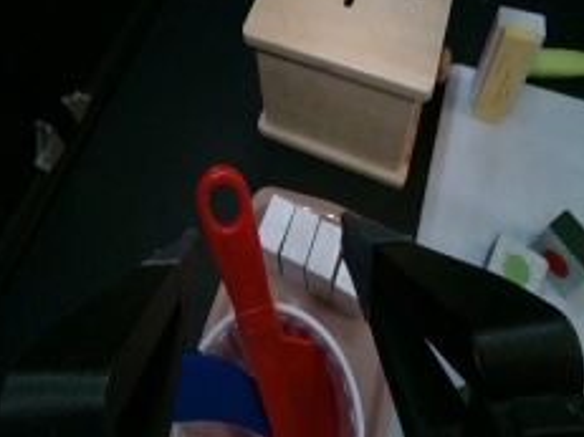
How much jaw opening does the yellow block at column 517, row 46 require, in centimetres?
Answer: 2.8 cm
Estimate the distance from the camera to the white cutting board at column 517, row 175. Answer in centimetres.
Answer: 33.8 cm
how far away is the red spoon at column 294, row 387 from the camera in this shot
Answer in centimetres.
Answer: 21.9 cm
